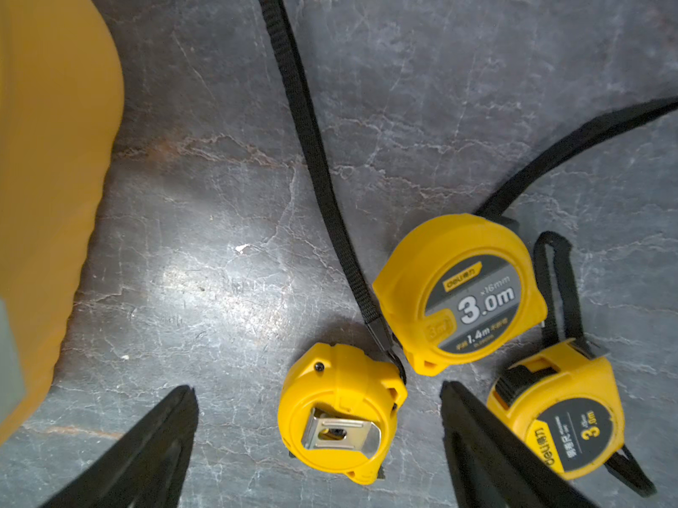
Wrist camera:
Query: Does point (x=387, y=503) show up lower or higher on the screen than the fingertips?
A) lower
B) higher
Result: A
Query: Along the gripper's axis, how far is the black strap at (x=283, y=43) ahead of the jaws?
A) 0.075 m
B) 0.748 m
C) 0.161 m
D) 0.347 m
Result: A
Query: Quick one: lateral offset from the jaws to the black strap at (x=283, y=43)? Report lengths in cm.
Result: left: 1.4 cm
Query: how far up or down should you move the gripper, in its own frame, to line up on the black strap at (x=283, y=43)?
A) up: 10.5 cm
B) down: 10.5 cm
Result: A
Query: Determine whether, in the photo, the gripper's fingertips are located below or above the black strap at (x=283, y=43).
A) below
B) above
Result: A
